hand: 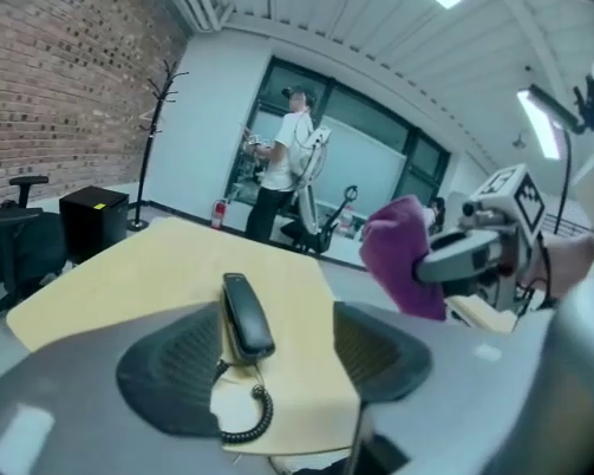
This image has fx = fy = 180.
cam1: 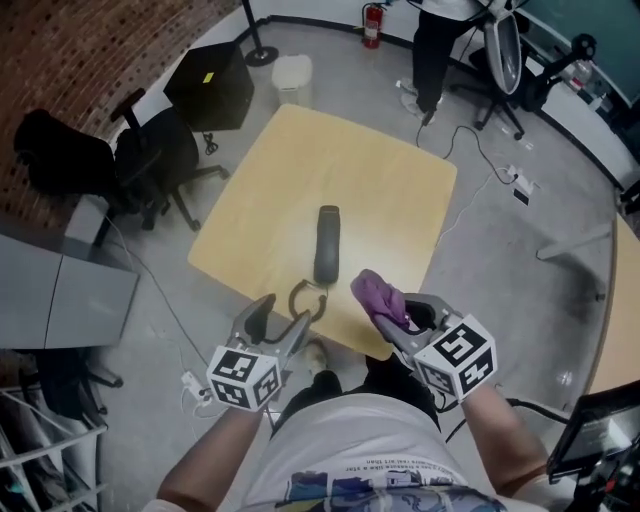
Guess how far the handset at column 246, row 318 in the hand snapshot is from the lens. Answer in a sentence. The depth of the handset at column 246, row 318 in the hand snapshot is 0.26 meters.
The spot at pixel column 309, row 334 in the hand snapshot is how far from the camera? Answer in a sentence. The spot at pixel column 309, row 334 in the hand snapshot has a depth from the camera of 0.35 meters.
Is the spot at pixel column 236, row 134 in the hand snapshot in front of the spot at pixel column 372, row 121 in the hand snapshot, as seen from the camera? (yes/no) Yes
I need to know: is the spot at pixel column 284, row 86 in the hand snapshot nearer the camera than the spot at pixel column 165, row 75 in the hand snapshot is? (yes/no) No
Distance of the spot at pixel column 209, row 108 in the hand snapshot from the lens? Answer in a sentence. Relative to the camera, the spot at pixel column 209, row 108 in the hand snapshot sits at a depth of 1.76 meters.
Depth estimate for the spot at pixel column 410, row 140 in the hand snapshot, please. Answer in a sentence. Looking through the camera, the spot at pixel column 410, row 140 in the hand snapshot is about 2.55 meters away.
